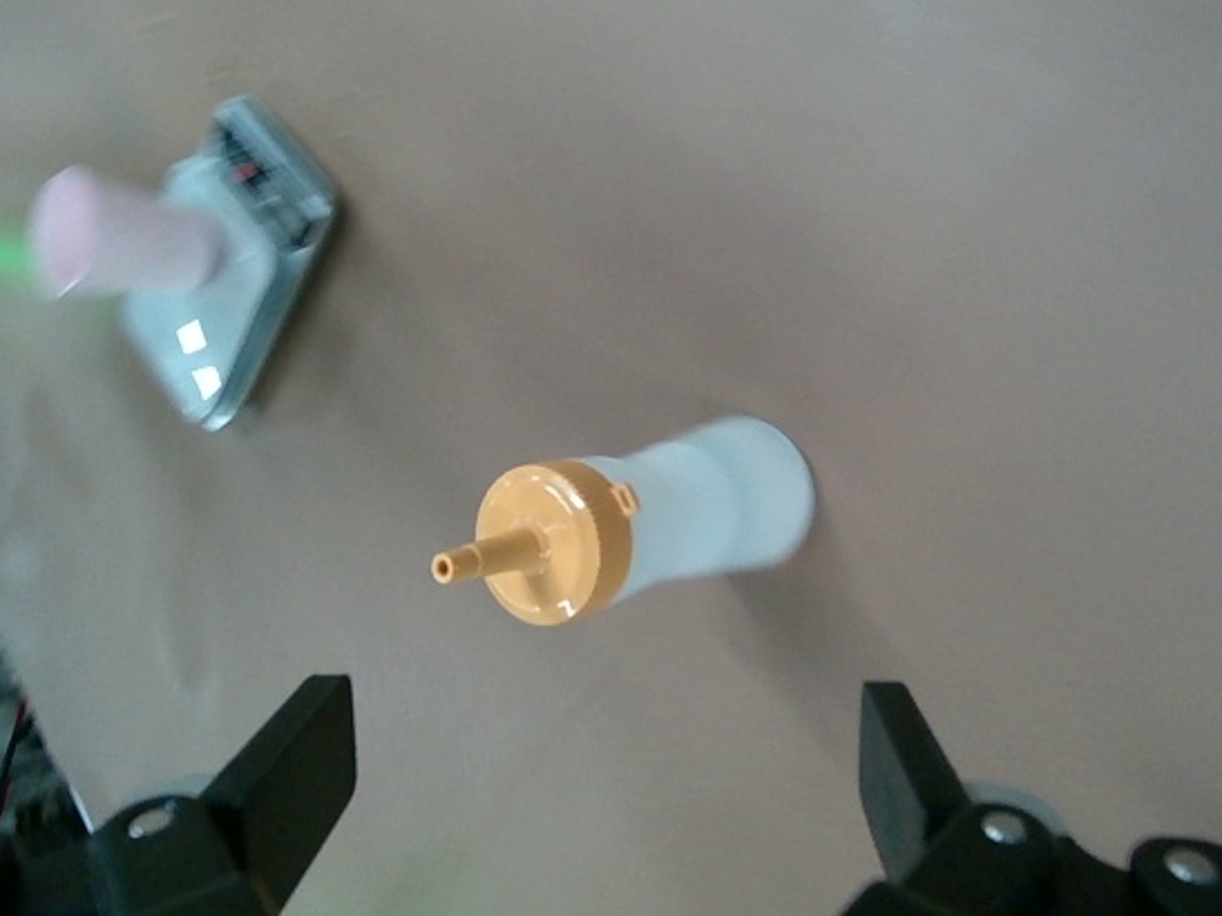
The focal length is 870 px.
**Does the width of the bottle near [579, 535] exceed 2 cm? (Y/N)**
Y

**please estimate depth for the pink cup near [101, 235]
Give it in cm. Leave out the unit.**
52.0

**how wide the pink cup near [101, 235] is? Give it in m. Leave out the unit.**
0.066

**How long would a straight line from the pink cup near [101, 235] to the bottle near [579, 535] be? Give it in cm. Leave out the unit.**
42.7

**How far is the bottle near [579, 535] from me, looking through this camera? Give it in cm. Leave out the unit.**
26.9

